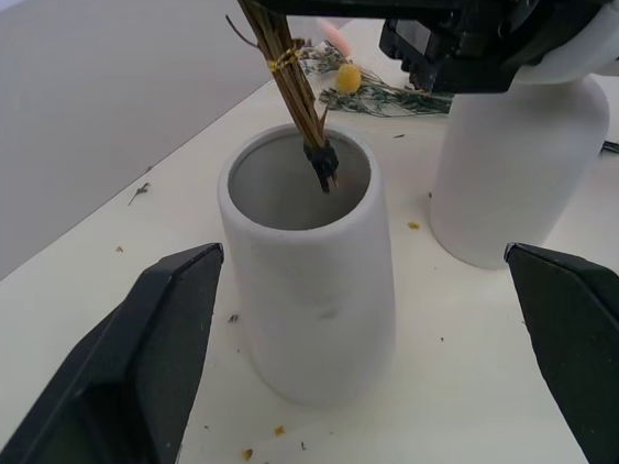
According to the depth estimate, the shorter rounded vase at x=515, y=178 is 21.2 cm from the camera.
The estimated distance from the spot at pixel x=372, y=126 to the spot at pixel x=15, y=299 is 29.5 cm.
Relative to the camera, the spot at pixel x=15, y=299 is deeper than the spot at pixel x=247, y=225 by 15.8 cm.
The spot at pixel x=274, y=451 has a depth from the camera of 22.5 cm.
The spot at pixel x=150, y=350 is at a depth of 6.5 cm.
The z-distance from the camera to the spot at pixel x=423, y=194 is 31.5 cm.
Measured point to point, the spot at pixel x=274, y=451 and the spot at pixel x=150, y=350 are 18.7 cm apart.
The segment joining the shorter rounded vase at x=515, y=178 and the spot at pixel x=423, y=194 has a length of 10.5 cm.
